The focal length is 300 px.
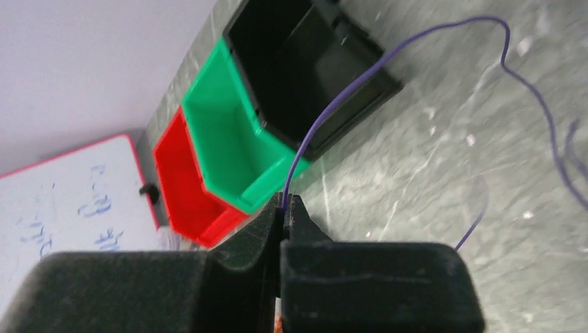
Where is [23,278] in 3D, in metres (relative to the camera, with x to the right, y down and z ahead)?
(-0.498, 0.205, 0.538)

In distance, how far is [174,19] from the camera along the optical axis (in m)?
0.514

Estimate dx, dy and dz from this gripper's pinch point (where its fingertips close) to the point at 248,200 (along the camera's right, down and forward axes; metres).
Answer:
(-0.057, 0.025, 0.223)

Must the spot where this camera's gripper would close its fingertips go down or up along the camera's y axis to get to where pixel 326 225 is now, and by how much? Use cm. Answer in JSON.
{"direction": "down", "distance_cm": 5.0}

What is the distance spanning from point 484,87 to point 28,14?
1.938 ft

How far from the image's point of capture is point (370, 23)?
1.006 ft

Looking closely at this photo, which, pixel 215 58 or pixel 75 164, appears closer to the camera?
pixel 215 58

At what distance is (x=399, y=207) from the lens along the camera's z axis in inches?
11.09

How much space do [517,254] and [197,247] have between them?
0.469m

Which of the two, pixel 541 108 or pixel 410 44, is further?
pixel 410 44

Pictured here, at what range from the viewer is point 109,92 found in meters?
0.600

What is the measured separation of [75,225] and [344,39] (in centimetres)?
63.3

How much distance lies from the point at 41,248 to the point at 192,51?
470 millimetres

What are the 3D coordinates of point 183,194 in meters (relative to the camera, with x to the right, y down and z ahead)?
(-0.180, 0.046, 0.467)

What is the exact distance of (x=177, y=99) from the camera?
1.992 ft

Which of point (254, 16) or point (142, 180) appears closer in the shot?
point (254, 16)

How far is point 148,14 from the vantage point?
0.492 m

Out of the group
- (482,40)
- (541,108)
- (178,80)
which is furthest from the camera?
(178,80)

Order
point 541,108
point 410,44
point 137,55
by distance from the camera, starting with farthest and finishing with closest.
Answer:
point 137,55 > point 410,44 > point 541,108

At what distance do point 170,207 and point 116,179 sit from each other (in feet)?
0.934

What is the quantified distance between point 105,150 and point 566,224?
2.568 feet

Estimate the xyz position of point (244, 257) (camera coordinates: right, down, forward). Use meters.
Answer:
(-0.013, 0.023, 0.074)

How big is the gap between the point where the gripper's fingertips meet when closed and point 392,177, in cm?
16.8

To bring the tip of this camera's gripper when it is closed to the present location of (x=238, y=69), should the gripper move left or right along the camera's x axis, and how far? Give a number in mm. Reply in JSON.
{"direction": "left", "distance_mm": 60}

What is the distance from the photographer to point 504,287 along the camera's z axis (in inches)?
8.81

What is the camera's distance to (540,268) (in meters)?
0.210

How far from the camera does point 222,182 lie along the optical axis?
37.2cm
